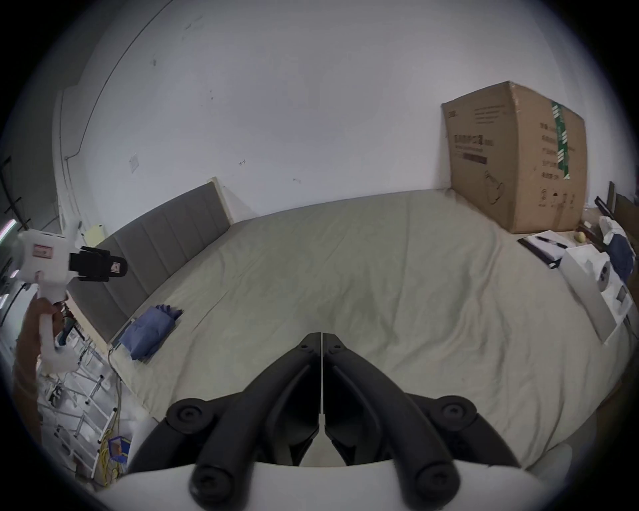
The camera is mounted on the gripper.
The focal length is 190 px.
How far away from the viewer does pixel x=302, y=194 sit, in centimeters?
113
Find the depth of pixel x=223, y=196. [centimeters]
119
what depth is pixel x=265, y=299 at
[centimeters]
49
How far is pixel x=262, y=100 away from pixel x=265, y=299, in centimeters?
112
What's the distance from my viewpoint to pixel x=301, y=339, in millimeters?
354
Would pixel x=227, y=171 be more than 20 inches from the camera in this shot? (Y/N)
Y.
